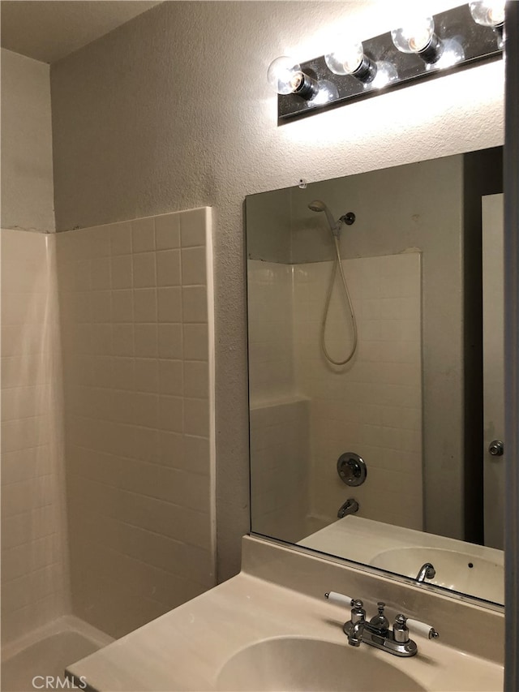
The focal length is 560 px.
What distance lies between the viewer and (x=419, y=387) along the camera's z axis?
3.92 feet

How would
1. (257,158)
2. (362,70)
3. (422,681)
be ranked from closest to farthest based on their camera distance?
1. (422,681)
2. (362,70)
3. (257,158)

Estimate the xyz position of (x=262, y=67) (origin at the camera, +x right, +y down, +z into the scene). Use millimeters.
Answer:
(7, -699, 1402)

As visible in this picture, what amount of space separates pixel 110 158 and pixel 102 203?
0.15 metres

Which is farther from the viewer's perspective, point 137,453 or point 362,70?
point 137,453

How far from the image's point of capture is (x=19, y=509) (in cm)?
191

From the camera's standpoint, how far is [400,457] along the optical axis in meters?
1.23

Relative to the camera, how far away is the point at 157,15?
64.7 inches

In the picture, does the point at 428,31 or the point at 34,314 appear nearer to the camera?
the point at 428,31

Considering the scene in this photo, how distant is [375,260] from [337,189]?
7.6 inches

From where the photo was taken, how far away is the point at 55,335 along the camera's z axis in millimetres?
2012

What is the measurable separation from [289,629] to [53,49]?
1903mm

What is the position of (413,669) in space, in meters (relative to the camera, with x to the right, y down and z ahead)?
(0.29, 0.60, 1.04)

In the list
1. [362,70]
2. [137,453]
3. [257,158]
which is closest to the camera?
[362,70]

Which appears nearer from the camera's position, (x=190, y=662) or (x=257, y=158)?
(x=190, y=662)

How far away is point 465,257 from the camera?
1115mm

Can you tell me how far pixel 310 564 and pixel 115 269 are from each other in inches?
42.0

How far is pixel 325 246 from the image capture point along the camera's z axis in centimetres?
132

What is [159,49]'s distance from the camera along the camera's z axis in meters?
1.65

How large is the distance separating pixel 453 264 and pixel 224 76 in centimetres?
82

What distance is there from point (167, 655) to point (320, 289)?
0.85m

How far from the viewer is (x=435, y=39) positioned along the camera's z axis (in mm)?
1102

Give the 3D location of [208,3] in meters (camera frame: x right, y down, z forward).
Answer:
(-0.14, -0.93, 1.51)
